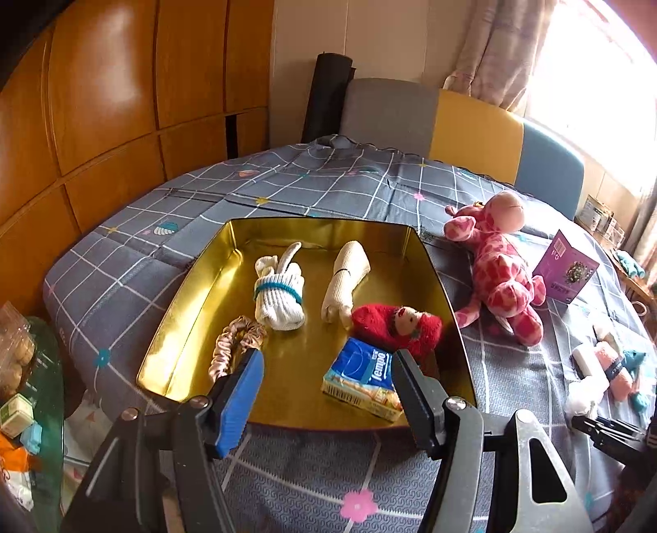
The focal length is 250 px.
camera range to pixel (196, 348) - 243 millimeters
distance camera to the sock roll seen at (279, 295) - 248 millimeters
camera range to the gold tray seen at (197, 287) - 273 millimeters
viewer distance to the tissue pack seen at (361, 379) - 199 millimeters
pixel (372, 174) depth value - 609 millimeters
